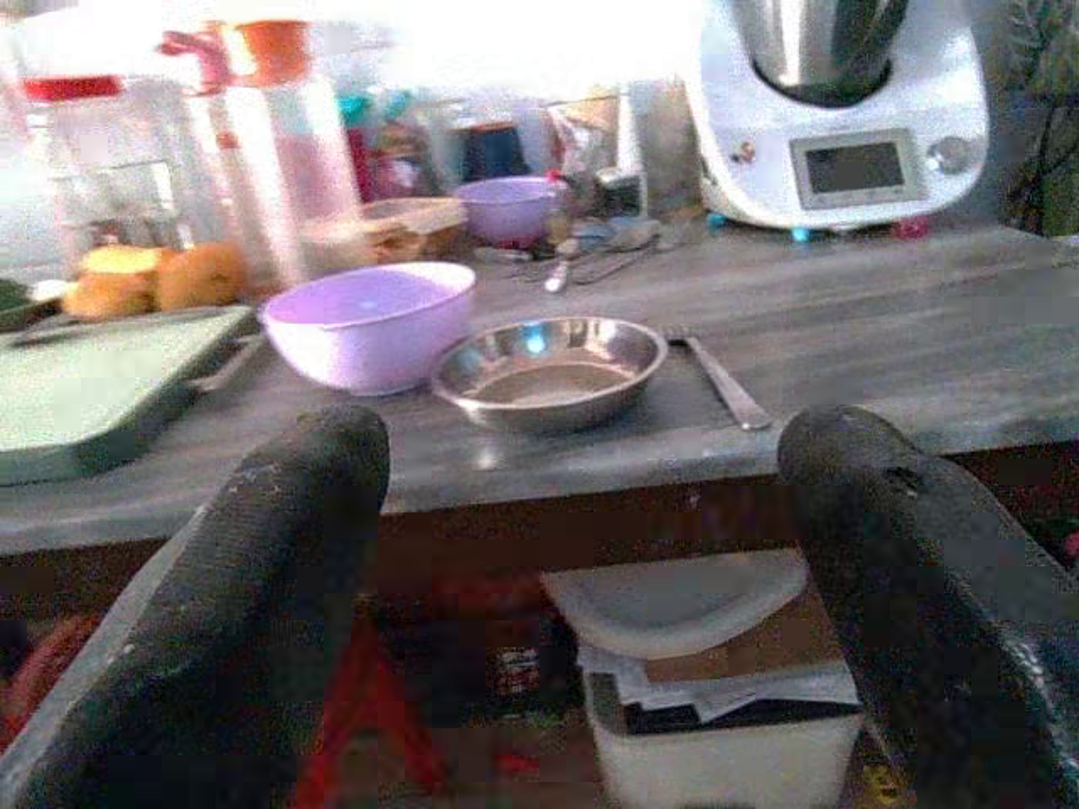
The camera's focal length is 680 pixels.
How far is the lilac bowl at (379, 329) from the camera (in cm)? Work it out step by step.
Physical span ≈ 12.1 cm
Opposite edges: (274, 345), (468, 317)
Span in pixels = √((468 - 274)² + (345 - 317)²) = 196 px
Depth = focal length × physical span / span in pixels = 680 × 12.1 / 196 = 42.0 cm
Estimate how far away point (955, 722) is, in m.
0.06
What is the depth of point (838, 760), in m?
0.80
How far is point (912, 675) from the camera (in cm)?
6.9
